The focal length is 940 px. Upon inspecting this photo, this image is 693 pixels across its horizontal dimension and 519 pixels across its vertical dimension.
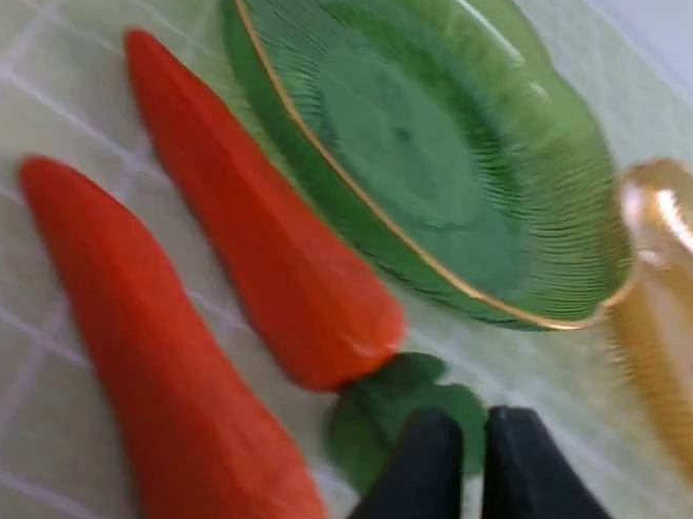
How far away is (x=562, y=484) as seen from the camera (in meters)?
0.093

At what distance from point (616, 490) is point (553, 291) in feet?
0.306

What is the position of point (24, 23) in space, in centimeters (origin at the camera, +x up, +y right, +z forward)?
(7.6, -10.2, 31.5)

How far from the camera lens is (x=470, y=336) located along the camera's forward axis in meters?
0.390

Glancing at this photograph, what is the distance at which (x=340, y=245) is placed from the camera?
1.016ft

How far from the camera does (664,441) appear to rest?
46.1 cm

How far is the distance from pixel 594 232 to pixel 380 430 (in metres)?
0.214

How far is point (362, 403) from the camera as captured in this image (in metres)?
0.288

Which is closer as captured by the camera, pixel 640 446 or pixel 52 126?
pixel 52 126

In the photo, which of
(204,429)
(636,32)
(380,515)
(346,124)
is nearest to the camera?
(380,515)

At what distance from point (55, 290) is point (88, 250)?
16 millimetres

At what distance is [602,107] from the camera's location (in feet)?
2.208

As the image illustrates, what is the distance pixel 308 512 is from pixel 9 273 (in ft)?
0.330

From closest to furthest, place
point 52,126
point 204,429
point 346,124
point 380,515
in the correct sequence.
point 380,515 → point 204,429 → point 52,126 → point 346,124

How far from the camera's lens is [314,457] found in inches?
11.68

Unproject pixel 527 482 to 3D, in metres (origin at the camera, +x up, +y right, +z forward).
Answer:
(-0.022, 0.018, 0.093)

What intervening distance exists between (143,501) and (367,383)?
0.255ft

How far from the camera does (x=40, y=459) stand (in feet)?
0.784

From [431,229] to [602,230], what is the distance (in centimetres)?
9.7

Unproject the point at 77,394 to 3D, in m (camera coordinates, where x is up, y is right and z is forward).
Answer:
(-0.035, -0.069, 0.255)

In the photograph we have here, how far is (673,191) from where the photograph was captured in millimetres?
564

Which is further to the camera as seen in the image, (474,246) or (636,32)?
(636,32)

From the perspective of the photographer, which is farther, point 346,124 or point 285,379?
point 346,124
